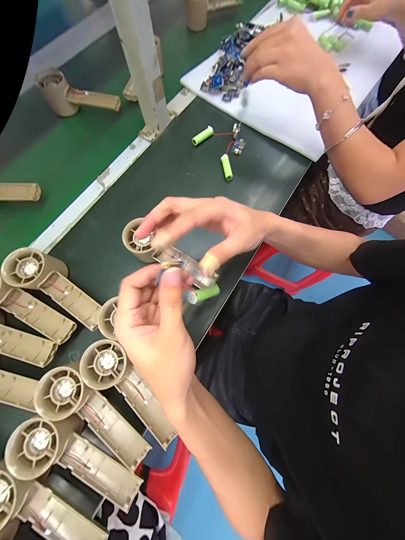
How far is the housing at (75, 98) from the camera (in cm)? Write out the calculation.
Edges: (37, 75), (118, 111)
Actual size ≈ 18.7 cm
Size in pixels = √((118 − 37)² + (111 − 75)²) = 89 px
Focal length ≈ 180 px
Depth = focal length × actual size ÷ size in pixels = 180 × 18.7 ÷ 89 = 37.8 cm
